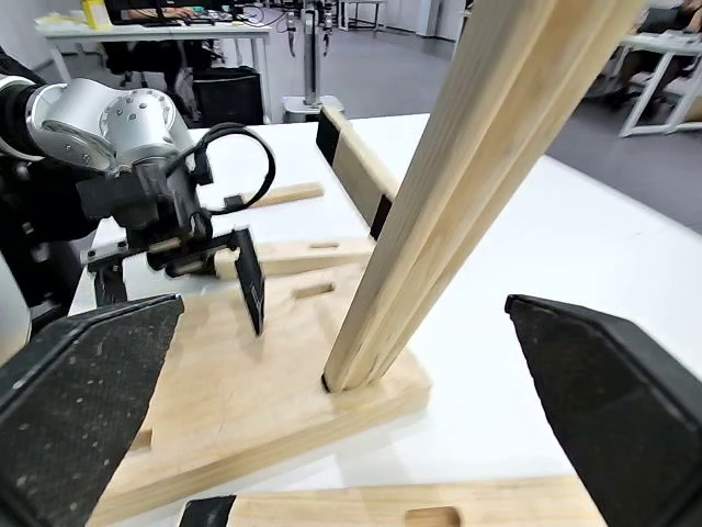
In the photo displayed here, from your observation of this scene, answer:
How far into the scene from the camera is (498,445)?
0.216 metres

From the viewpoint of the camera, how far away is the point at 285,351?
0.228 m

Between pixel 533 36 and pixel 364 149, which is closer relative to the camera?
pixel 533 36

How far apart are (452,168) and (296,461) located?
0.618 ft

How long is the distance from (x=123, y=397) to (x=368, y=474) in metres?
0.168

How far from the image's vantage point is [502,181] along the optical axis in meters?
0.102

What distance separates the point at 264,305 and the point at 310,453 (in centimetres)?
11.1

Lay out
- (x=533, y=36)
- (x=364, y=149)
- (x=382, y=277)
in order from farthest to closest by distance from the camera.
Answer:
(x=364, y=149) > (x=382, y=277) > (x=533, y=36)

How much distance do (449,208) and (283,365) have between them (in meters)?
0.157

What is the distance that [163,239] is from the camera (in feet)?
0.752

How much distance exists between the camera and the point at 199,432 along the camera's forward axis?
18.7 centimetres

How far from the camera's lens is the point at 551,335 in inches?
3.04

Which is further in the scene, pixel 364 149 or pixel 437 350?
pixel 437 350

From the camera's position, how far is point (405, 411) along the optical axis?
223 millimetres

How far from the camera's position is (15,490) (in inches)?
1.82

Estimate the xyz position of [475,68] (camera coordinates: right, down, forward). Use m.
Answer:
(0.030, -0.050, 0.078)

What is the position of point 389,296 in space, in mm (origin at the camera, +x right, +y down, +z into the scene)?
(18, 5, 139)

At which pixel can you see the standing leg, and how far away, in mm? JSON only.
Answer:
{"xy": [483, 165], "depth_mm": 96}
